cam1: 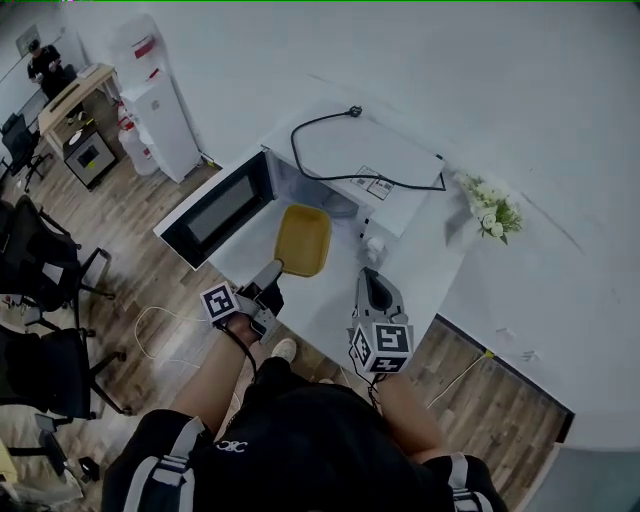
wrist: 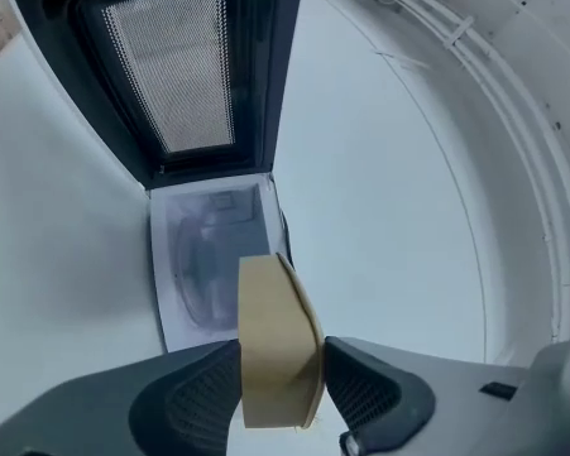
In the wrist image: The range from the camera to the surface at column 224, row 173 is 344 millimetres.
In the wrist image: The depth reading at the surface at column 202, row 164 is 320 millimetres.
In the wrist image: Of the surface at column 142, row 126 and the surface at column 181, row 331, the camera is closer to the surface at column 142, row 126.
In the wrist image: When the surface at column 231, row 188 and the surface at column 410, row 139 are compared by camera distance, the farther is the surface at column 410, row 139.
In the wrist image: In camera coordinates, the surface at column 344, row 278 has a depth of 718 millimetres.
